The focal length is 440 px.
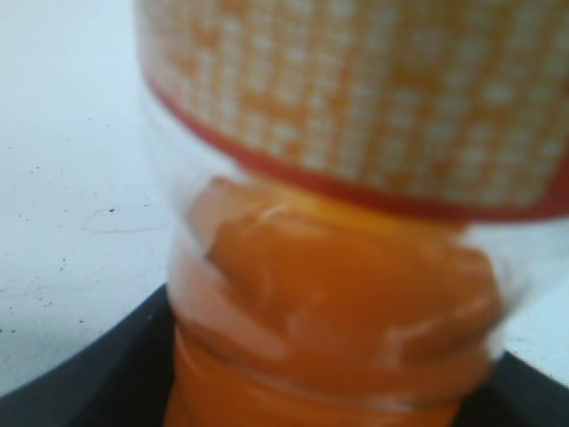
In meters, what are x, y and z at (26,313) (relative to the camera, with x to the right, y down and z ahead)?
(-0.071, 0.031, 0.121)

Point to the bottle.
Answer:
[356,294]

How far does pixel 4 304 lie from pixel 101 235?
0.111ft

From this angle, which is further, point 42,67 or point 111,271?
point 42,67

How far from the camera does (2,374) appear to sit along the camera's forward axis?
0.355ft

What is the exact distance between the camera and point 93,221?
15.1 cm

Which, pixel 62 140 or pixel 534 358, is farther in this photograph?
pixel 62 140

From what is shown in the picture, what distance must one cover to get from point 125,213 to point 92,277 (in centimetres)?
2.9

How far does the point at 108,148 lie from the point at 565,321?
177 millimetres

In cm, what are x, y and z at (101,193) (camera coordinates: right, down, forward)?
(-6.7, -0.2, 16.2)

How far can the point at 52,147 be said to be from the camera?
181 mm

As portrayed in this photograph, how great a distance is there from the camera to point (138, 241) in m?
0.145

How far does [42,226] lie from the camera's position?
146 mm

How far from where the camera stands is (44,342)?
0.116 meters

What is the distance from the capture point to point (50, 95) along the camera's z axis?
20.9 cm

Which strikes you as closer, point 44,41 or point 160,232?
point 160,232

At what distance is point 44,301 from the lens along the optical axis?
0.409 feet

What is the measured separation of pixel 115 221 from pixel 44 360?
0.169 feet
